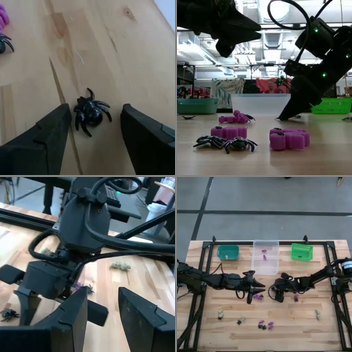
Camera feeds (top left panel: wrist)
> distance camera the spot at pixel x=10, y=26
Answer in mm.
I'd estimate 142 mm.
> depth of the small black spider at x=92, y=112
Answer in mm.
107 mm.
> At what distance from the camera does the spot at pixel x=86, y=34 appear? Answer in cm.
About 14.0 cm from the camera.
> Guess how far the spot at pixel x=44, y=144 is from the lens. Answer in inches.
2.3 in from the camera.
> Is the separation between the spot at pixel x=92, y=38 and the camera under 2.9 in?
No.
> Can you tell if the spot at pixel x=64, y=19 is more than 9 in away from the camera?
No.
